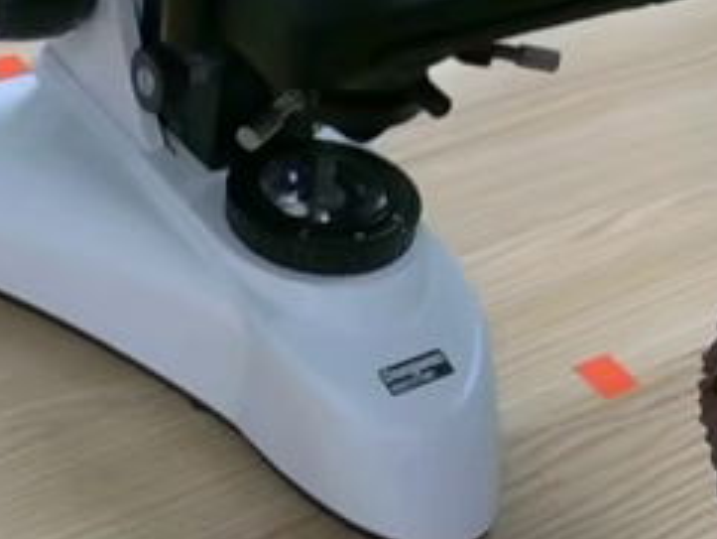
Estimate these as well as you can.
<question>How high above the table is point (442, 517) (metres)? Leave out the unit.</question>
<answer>0.023</answer>
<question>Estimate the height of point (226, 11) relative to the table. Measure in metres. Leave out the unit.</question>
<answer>0.173</answer>
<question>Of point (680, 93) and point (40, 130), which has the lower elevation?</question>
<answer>point (680, 93)</answer>
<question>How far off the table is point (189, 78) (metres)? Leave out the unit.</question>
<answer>0.111</answer>
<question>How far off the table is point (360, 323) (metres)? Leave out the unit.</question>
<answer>0.064</answer>
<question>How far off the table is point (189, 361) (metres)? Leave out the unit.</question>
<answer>0.031</answer>
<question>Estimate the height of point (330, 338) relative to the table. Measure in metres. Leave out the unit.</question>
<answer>0.063</answer>
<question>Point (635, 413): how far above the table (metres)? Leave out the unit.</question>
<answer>0.000</answer>
